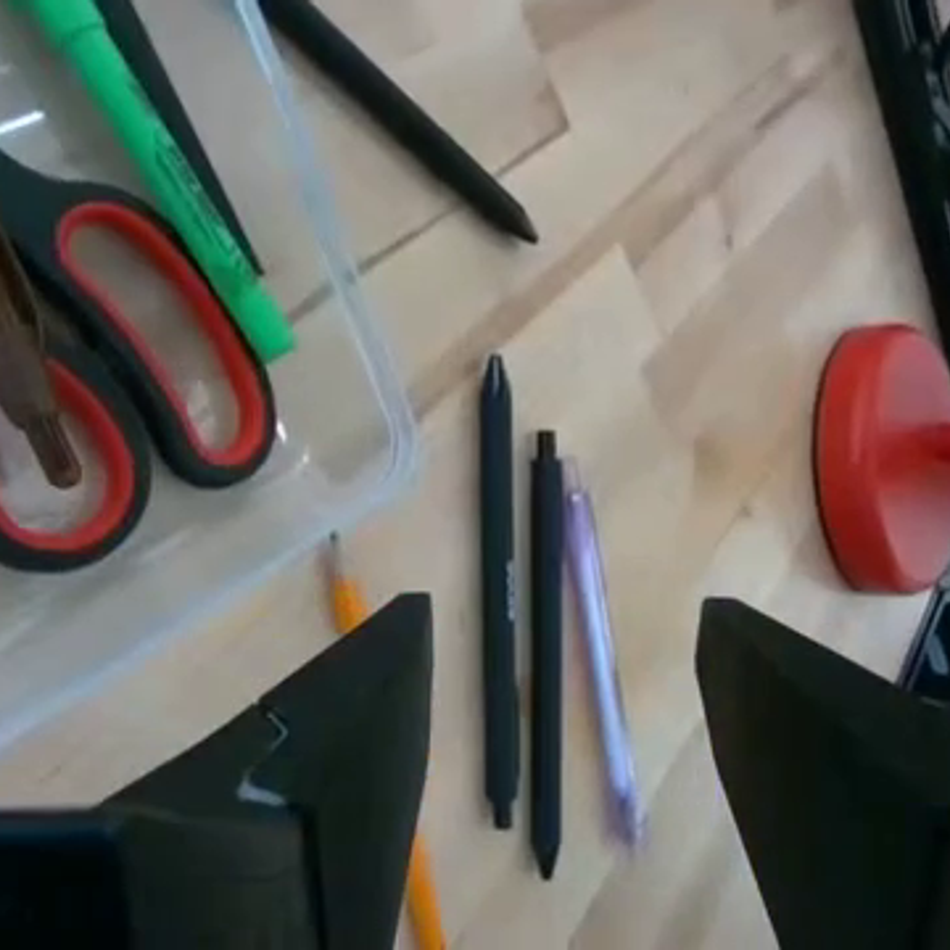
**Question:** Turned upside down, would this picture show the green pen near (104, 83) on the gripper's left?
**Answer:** No

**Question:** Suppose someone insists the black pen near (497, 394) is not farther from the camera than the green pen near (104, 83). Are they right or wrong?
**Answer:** Wrong

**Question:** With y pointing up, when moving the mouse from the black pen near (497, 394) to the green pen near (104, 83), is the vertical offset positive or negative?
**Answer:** Positive

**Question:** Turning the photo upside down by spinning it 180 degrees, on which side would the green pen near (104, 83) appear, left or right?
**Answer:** Right

